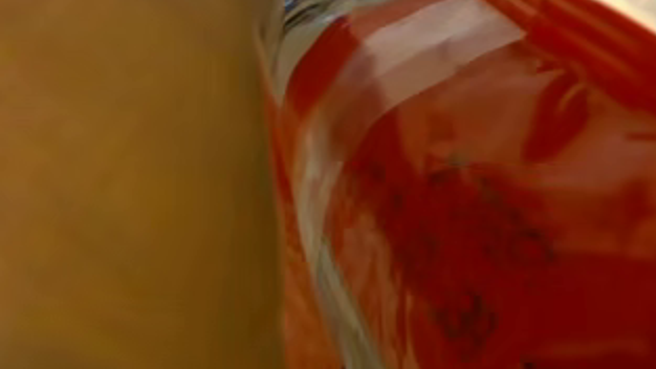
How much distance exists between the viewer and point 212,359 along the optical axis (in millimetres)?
450

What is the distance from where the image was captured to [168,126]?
16.82 inches

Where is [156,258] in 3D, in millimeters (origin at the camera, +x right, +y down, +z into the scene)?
(-101, 44, 428)

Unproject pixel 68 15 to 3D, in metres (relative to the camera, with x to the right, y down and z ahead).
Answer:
(-0.144, -0.095, 0.393)

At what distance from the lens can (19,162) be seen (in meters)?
0.385

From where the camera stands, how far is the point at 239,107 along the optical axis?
45.3 centimetres

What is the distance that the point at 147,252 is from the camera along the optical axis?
1.391 ft

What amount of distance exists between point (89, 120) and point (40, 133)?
0.026 m

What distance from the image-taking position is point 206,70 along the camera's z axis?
0.439 meters

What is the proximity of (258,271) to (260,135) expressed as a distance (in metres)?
0.090

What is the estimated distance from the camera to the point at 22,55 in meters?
0.382

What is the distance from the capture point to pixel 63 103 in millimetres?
394

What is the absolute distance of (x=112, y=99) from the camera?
409 mm

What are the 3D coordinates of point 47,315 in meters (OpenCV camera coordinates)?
(-0.150, 0.070, 0.396)
